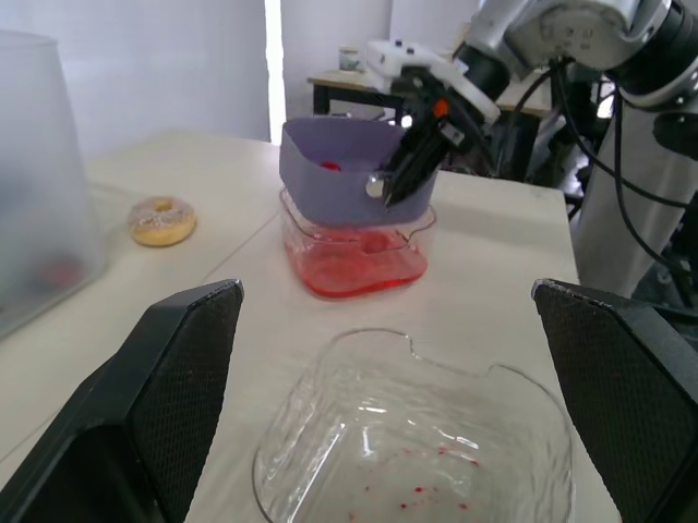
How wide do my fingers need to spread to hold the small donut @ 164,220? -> For the small donut @ 164,220, the width is 7.6 centimetres.
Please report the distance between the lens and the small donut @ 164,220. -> The camera's distance to the small donut @ 164,220 comes out to 50.1 centimetres.
